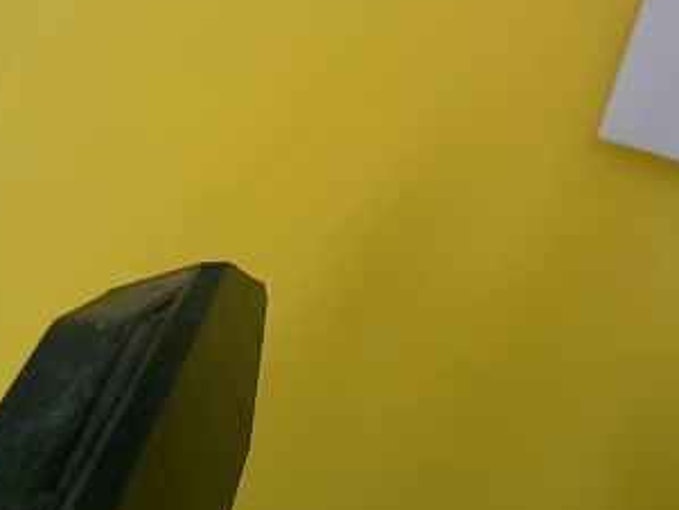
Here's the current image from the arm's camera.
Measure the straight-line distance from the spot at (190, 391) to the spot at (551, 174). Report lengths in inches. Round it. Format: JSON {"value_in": 4}
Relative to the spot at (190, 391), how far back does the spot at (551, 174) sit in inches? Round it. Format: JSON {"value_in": 3}
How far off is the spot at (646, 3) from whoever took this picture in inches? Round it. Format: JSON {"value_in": 7}
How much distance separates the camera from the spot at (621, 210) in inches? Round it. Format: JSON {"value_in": 6}
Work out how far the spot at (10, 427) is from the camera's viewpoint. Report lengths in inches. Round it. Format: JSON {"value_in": 3}
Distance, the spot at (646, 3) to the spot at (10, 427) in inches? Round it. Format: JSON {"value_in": 6}
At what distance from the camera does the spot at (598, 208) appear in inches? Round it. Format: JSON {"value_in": 6}
